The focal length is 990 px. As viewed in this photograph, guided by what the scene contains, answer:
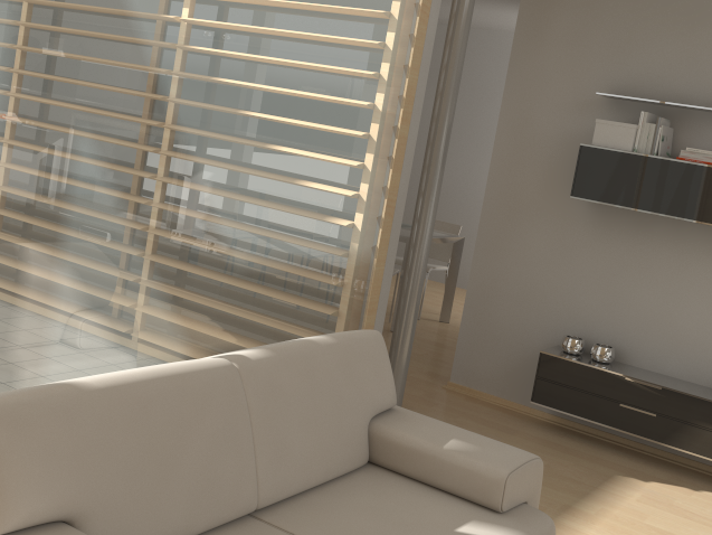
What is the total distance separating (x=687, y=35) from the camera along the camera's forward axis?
18.1 ft

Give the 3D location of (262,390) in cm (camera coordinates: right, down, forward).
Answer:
(-28, 36, 297)

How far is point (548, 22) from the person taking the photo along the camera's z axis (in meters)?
5.92

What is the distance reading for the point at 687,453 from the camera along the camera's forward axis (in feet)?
18.4

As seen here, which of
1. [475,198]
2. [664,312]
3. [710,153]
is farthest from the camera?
[475,198]

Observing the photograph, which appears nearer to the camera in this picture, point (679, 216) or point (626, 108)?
point (679, 216)

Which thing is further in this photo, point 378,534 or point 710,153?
point 710,153

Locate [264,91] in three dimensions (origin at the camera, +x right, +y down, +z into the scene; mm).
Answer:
(-375, -719, 4009)

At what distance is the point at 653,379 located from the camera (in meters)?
5.48

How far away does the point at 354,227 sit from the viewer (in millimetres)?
4859

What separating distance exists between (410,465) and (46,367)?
1.27 metres

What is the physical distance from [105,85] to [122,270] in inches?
26.7

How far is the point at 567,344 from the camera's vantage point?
576cm

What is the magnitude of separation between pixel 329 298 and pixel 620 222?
6.42 feet

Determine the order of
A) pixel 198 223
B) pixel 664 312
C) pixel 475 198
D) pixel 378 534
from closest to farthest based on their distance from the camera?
pixel 378 534 → pixel 198 223 → pixel 664 312 → pixel 475 198

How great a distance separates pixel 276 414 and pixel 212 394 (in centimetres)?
29

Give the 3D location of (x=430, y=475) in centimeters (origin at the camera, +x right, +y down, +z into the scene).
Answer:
(25, 69, 335)

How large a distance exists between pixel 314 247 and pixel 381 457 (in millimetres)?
1395

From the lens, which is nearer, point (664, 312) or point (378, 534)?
point (378, 534)

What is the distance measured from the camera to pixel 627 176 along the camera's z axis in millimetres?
5419

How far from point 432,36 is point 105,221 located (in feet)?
7.61

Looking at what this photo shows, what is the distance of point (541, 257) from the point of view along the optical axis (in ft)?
19.7

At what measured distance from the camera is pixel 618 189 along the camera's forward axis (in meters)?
5.45
